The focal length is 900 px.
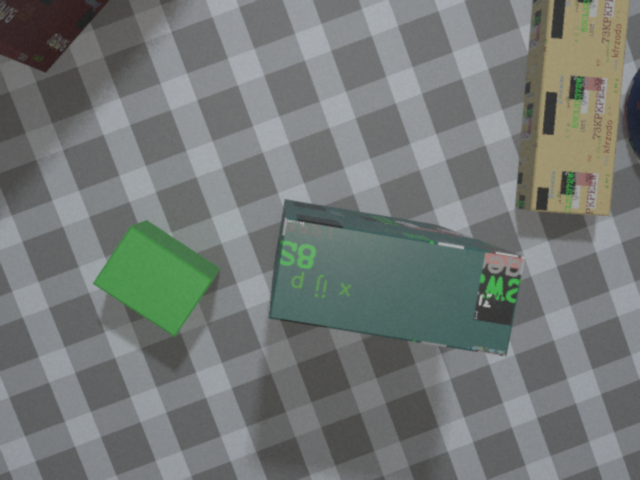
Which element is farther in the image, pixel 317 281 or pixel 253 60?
pixel 253 60

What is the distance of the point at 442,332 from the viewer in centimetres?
32.9

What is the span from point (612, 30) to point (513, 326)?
173 mm

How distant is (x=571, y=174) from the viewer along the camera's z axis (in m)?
0.483

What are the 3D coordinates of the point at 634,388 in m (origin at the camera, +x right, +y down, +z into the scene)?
(0.185, 0.087, 0.530)

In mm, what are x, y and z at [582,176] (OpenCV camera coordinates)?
(141, -34, 483)

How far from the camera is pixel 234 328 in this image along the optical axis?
518 mm

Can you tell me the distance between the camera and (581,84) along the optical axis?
47.9 centimetres

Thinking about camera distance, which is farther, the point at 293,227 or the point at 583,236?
the point at 583,236

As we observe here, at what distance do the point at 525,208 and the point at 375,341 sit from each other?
0.114 metres

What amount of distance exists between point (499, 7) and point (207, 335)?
0.249 meters

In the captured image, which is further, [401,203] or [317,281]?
[401,203]

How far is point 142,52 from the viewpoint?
0.503 meters

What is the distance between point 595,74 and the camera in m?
0.479

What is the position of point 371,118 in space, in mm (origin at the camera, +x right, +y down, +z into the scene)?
(29, -69, 511)

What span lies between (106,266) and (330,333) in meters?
0.137

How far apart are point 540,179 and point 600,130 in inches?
1.62

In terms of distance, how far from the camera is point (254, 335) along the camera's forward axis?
518mm

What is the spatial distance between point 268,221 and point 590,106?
7.35 inches

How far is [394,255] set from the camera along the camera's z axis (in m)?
0.326

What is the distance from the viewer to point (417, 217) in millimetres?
517
